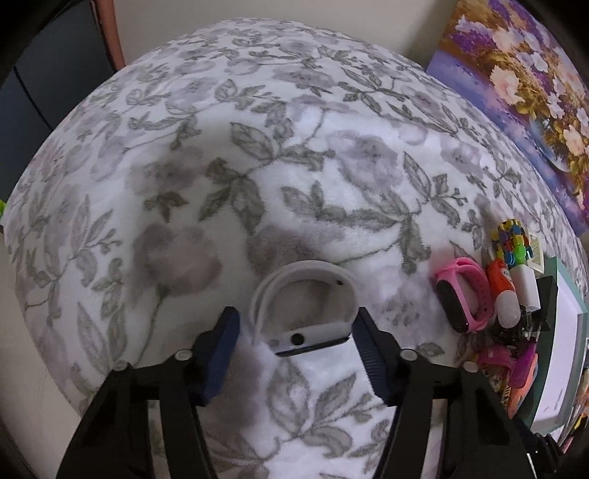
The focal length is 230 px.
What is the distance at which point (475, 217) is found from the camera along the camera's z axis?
16.3 centimetres

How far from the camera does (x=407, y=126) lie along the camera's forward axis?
0.173 metres

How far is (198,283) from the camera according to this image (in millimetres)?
126

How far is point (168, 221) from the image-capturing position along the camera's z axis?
13.6cm

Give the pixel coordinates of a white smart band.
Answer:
[305,272]

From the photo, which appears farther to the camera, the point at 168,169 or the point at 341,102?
the point at 341,102

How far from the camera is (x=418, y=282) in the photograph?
138 mm

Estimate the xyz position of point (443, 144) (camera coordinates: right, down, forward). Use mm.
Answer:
(159, -115, 181)

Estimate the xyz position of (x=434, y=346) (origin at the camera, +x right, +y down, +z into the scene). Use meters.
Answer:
(0.097, 0.064, 0.125)

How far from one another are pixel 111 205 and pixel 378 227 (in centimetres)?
20.8

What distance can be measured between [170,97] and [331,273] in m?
0.253

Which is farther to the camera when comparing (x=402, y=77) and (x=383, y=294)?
(x=402, y=77)

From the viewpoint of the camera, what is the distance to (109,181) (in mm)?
144

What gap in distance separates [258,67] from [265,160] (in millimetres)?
173

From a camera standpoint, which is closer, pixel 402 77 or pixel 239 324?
pixel 239 324

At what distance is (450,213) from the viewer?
6.32 inches

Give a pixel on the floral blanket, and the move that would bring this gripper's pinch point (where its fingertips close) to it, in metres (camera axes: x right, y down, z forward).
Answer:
(257, 165), offset (-0.026, -0.098, 0.024)

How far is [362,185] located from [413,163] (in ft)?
0.220

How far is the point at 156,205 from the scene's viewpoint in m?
0.139
